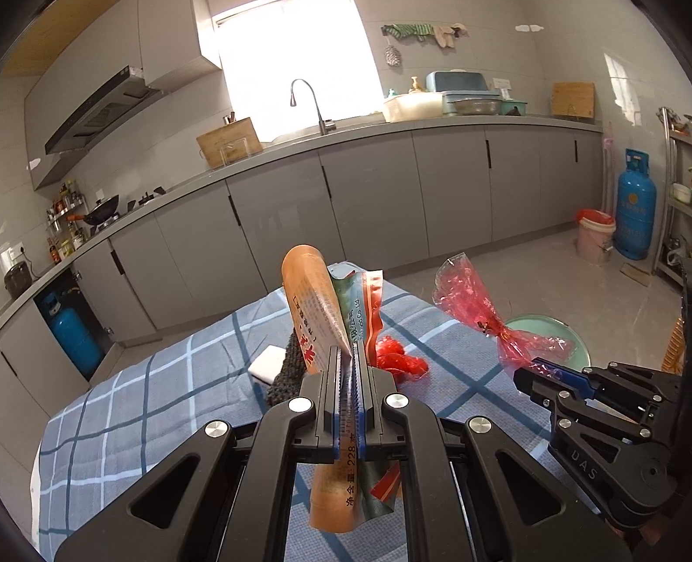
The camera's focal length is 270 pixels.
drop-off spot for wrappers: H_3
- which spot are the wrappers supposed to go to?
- H_3
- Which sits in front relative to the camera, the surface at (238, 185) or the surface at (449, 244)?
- The surface at (238, 185)
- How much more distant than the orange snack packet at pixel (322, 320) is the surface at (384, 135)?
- 91.2cm
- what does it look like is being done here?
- it looks like grippers are picking up wrappers and plastic bags to clear the table.
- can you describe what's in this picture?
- a gripper holds some crumpled wrappers over a cloth-covered table in a kitchen with grey cabinets, while a second gripper is at the right by a pinkish-red plastic bag.
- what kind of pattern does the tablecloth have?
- a plaid check
